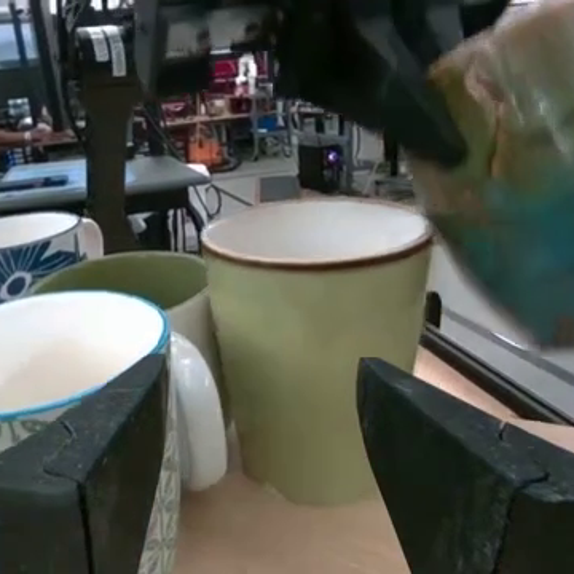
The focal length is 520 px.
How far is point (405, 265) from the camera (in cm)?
17.3
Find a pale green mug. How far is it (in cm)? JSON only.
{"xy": [318, 345], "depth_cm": 17.8}
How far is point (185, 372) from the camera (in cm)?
18.6
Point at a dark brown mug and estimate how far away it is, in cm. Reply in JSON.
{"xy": [570, 176], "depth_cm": 16.9}
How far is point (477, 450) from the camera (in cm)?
6.5
